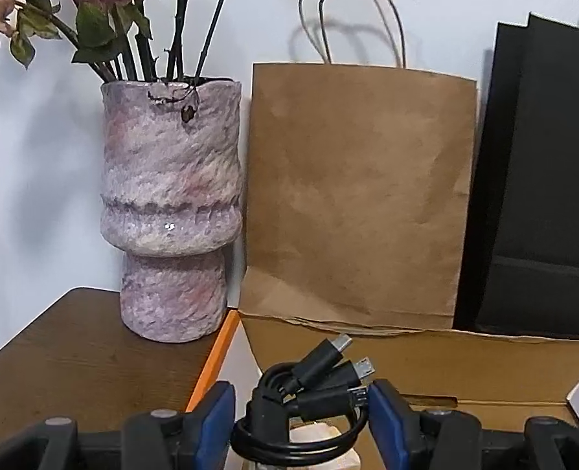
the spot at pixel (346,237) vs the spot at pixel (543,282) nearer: The spot at pixel (543,282)
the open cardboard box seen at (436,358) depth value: 369mm
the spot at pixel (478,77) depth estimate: 433mm
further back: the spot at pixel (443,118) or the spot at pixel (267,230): The spot at pixel (267,230)
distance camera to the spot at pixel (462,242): 417mm
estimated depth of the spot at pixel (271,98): 435mm
